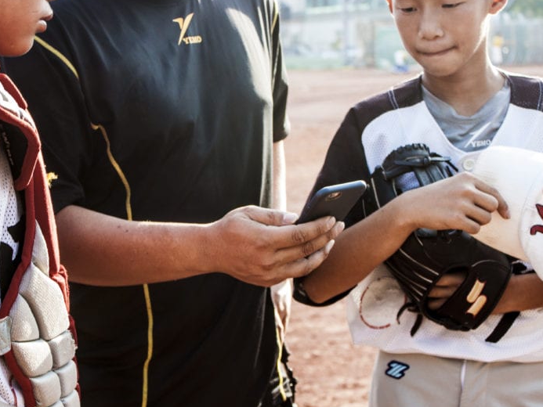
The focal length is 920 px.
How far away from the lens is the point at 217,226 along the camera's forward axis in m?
2.29

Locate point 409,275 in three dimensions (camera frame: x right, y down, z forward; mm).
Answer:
(429, 226, 2874)

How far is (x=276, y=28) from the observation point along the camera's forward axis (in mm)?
3342

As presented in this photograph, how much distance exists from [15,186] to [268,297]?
1.35 metres

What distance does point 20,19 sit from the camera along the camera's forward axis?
6.16 ft

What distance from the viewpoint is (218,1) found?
9.74 feet

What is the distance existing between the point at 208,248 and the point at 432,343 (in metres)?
0.99

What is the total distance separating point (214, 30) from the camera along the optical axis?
9.43ft

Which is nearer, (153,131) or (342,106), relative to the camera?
(153,131)

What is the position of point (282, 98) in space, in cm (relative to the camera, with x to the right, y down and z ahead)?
(4, -38, 335)

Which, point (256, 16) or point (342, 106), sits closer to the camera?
point (256, 16)

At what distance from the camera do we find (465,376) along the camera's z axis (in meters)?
2.91

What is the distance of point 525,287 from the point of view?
2.83 m

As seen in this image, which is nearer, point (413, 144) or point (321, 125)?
point (413, 144)

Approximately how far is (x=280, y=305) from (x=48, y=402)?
54.8 inches

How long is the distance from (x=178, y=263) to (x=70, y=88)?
585 millimetres

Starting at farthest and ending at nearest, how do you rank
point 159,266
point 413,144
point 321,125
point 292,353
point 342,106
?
point 342,106 → point 321,125 → point 292,353 → point 413,144 → point 159,266

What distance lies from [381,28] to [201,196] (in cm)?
4773

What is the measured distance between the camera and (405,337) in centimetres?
298

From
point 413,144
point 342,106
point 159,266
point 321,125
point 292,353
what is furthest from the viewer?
point 342,106

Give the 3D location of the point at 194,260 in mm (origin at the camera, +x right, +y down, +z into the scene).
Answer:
(-199, 147, 2365)

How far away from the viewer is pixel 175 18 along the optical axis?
9.15 feet

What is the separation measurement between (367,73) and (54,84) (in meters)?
40.9
